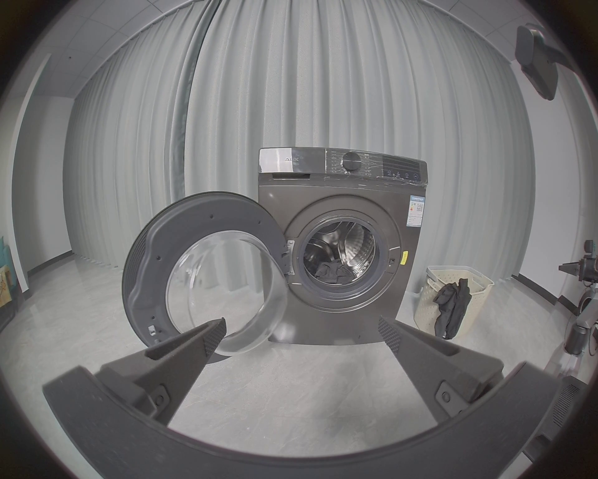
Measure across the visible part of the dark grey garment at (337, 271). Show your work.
Physical size ~ 16.2 cm
Opposite edges: (316, 270), (351, 272)
Apparent size = sqrt((351 - 316)**2 + (272 - 270)**2) = 35 px
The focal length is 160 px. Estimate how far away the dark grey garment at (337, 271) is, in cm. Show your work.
Depth = focal length * physical size / apparent size = 160 * 16.2 / 35 = 74.1 cm
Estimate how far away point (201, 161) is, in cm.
90.0
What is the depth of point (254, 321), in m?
0.451
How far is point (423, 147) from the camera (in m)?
0.836
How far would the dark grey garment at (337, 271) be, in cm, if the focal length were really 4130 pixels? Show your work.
Depth = focal length * physical size / apparent size = 4130 * 16.2 / 35 = 1911.6 cm
